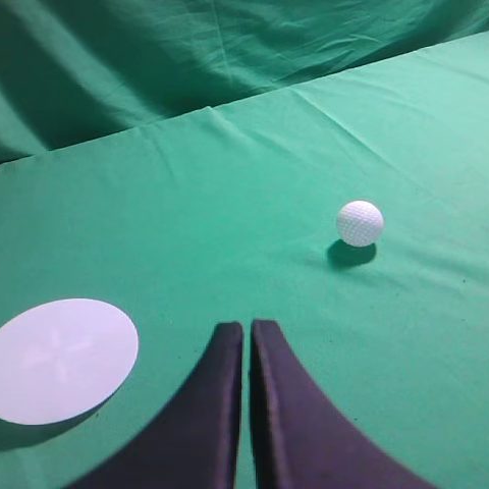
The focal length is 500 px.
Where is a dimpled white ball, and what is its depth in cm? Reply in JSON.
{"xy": [360, 221], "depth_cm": 42.1}
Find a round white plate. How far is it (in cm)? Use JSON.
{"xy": [59, 359], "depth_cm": 38.0}
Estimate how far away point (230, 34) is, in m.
0.75
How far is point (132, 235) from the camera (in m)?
0.51
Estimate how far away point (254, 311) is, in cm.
40.0
